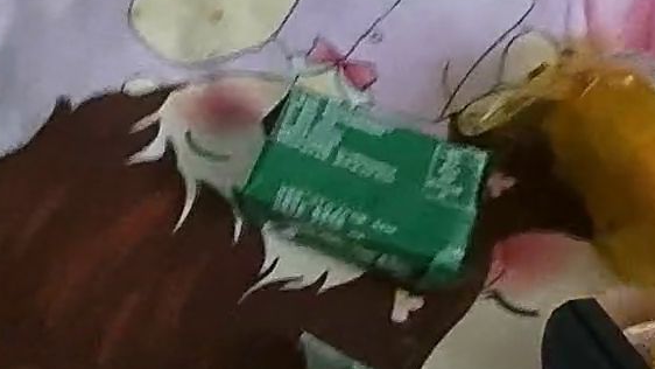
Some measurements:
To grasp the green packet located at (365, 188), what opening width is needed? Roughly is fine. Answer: 2 inches
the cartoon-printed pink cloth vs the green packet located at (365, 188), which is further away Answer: the cartoon-printed pink cloth
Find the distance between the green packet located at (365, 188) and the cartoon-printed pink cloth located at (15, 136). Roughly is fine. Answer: 5 inches
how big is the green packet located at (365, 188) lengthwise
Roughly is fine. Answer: 3 inches
